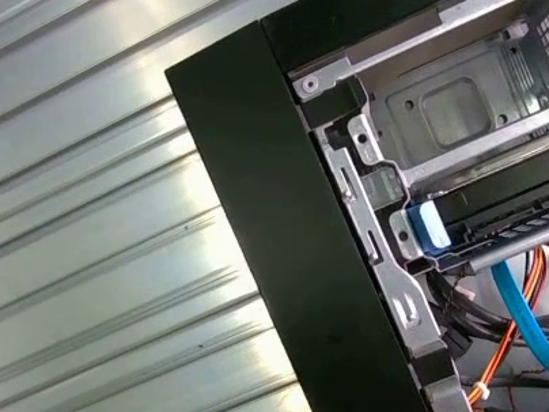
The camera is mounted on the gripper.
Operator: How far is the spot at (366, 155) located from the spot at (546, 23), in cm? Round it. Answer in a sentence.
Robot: A string stretched from the spot at (366, 155) to the spot at (546, 23) would measure 17 centimetres.
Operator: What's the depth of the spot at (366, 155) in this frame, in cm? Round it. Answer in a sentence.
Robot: Seen from the camera, the spot at (366, 155) lies at a depth of 18 centimetres.
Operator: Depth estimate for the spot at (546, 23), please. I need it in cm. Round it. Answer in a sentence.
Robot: The spot at (546, 23) has a depth from the camera of 29 centimetres.
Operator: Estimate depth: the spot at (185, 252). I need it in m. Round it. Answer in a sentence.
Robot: Seen from the camera, the spot at (185, 252) lies at a depth of 0.37 metres.
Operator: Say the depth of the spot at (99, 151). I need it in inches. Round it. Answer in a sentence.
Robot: The estimated depth of the spot at (99, 151) from the camera is 15 inches.
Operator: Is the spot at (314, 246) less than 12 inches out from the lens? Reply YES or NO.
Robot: YES
